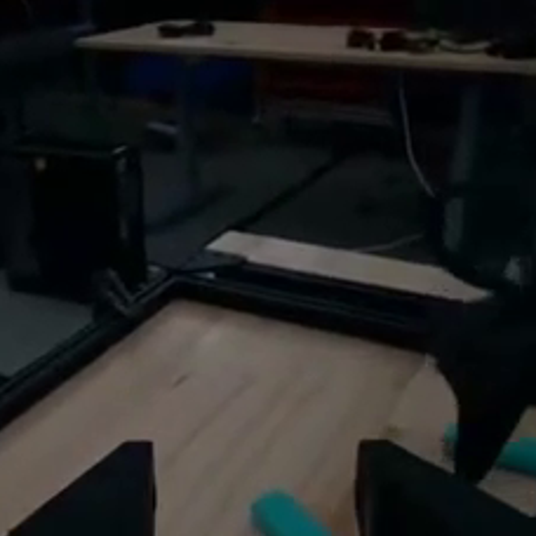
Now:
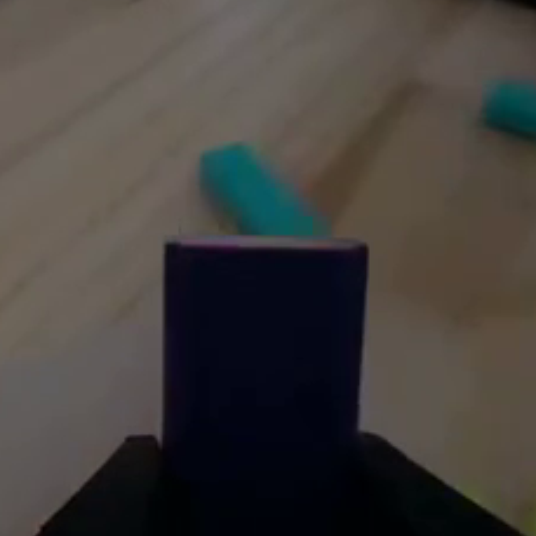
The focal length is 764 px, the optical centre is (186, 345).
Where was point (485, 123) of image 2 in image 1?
[447, 455]
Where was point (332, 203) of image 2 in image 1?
[349, 529]
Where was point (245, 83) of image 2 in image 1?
[269, 442]
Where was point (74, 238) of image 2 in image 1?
out of view
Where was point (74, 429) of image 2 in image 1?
out of view
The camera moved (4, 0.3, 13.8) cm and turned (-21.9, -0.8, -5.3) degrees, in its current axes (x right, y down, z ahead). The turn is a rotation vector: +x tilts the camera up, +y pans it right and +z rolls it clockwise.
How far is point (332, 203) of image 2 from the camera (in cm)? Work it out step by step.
Match in image 1: (349, 529)
Lens distortion: small
Without the rotation = (349, 529) rotated by (21.9, 0.8, 5.3) degrees = (353, 248)
Shift in y = 248 - 203 = 45 px
Pixels from centre = 248 - 345 = -97 px
Depth = (focal length × move down - pixels from centre × move ahead) / shift = (764 × 0.3 - (-97) × 13.8) / 45 = (229.2 - (-1338.6)) / 45 = 1567.8 / 45 = 34.8 cm
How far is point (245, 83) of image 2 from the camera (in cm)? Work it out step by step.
Match in image 1: (269, 442)
Lens distortion: small
Without the rotation = (269, 442) rotated by (21.9, 0.8, 5.3) degrees = (286, 154)
Shift in y = 154 - 83 = 71 px
Pixels from centre = 154 - 345 = -191 px
Depth = (focal length × move down - pixels from centre × move ahead) / shift = (764 × 0.3 - (-191) × 13.8) / 71 = (229.2 - (-2635.8)) / 71 = 2865 / 71 = 40.4 cm
